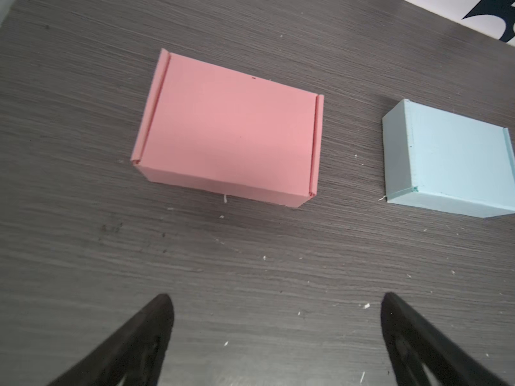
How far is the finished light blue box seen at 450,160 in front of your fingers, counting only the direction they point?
6.3 in.
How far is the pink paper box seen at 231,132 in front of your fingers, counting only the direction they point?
5.1 in.
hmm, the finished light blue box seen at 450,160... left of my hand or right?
Right.
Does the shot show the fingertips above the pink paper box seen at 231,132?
No.
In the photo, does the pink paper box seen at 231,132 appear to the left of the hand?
Yes.
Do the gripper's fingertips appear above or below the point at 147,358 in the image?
Above.
